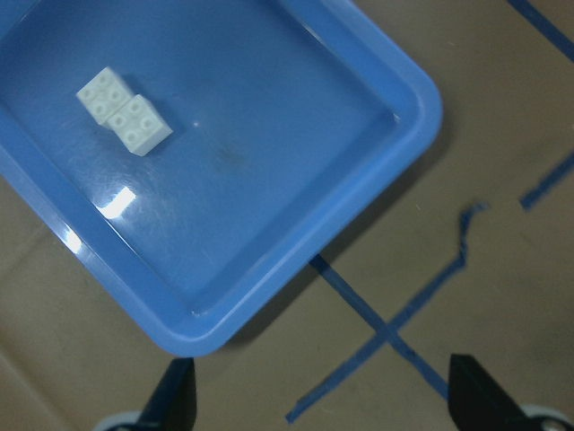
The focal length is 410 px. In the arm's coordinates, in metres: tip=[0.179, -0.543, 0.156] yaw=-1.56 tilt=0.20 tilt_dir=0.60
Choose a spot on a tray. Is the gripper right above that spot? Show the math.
Tray: pixel (293, 107)
Spot straight below the gripper: (329, 308)
Error right in the picture: about -0.023 m
Error up in the picture: about 0.153 m
Picture right, in the arm's axes = (cos(yaw), sin(yaw)) = (cos(-1.56), sin(-1.56)) = (0.011, -1.000)
Picture up, in the arm's axes = (-sin(yaw), cos(yaw)) = (1.000, 0.011)
Move = error right * picture right + error up * picture up = -0.023 * (0.011, -1.000) + 0.153 * (1.000, 0.011) = (0.153, 0.025) m
Target = tip + move = (0.179, -0.543) + (0.153, 0.025) = (0.332, -0.518) m
Distance to move = sqrt(0.153^2 + 0.025^2) = 0.155 m
Lined up (within 0.02 m)? 0.155 >= 0.02, so no
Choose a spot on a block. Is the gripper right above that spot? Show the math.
Block: pixel (138, 125)
Spot straight below the gripper: (329, 308)
Error right in the picture: about -0.140 m
Error up in the picture: about 0.140 m
Picture right, in the arm's axes = (cos(yaw), sin(yaw)) = (cos(-1.56), sin(-1.56)) = (0.011, -1.000)
Picture up, in the arm's axes = (-sin(yaw), cos(yaw)) = (1.000, 0.011)
Move = error right * picture right + error up * picture up = -0.140 * (0.011, -1.000) + 0.140 * (1.000, 0.011) = (0.138, 0.142) m
Target = tip + move = (0.179, -0.543) + (0.138, 0.142) = (0.317, -0.401) m
Distance to move = sqrt(0.138^2 + 0.142^2) = 0.198 m
Lined up (within 0.02 m)? 0.198 >= 0.02, so no
